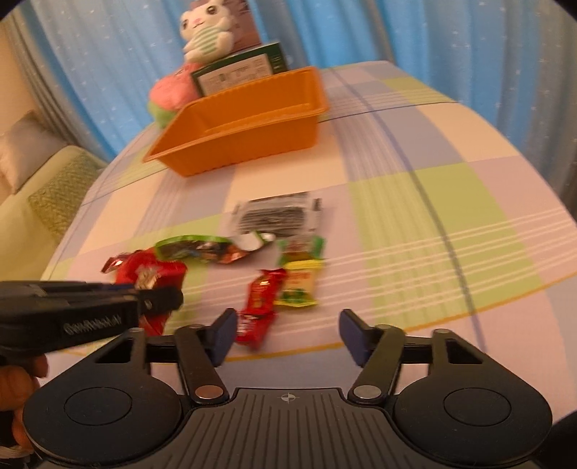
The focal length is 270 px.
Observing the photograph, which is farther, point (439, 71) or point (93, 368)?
point (439, 71)

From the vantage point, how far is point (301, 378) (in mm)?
166

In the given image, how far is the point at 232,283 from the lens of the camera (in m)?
0.235

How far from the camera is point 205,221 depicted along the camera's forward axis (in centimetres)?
30.6

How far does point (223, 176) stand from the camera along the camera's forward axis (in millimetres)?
361

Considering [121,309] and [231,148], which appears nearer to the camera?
[121,309]

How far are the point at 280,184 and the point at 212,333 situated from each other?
0.241m

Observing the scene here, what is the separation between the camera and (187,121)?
444 millimetres

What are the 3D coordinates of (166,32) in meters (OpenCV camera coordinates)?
(-0.432, -0.773, 0.653)

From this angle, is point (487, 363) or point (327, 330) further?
point (327, 330)

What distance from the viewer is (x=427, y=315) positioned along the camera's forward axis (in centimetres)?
16.7

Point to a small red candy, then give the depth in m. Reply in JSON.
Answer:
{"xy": [258, 310], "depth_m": 0.191}

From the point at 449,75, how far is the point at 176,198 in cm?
84.0

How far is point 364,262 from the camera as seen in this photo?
21.1cm

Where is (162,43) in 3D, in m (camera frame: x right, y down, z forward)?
(-0.453, -0.742, 0.683)

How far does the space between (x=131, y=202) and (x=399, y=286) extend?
0.426m

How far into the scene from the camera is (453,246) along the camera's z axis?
0.637ft

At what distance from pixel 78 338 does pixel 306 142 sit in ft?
1.080
